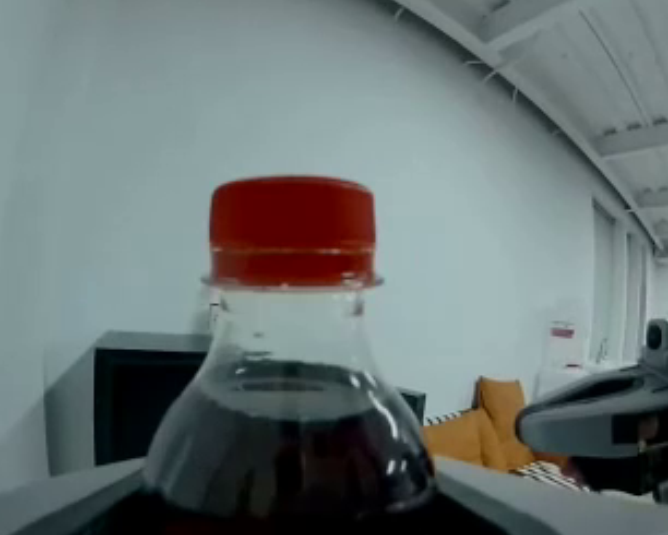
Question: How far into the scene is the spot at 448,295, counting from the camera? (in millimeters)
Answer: ~1697 mm.

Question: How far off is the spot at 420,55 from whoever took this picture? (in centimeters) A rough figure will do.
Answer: ~176 cm.

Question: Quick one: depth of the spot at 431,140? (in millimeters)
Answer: ~1715 mm.

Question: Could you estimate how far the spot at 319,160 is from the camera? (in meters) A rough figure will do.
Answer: ~1.32 m.

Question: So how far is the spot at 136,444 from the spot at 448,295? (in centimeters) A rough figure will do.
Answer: ~153 cm.

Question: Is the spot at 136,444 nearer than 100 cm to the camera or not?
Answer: Yes.

